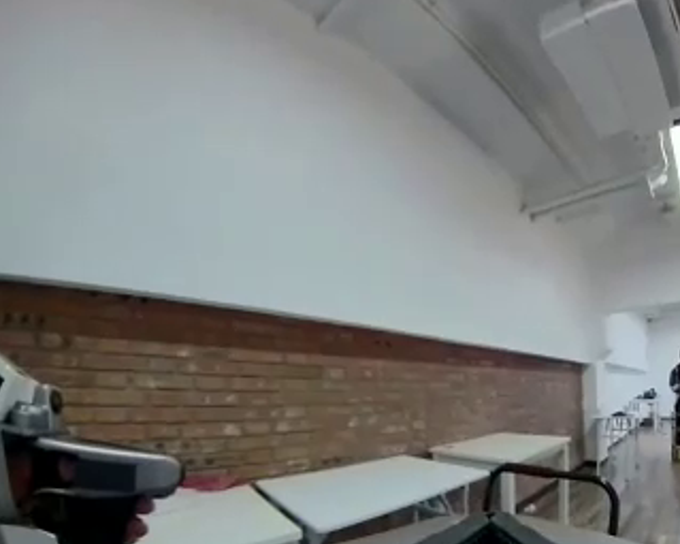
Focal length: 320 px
pixel 459,235 observed depth (m): 2.10
direct distance pixel 459,235–pixel 414,137 (m): 0.70
pixel 295,365 depth from viewpoint (m): 1.47
pixel 414,137 distance from lens (m): 2.09
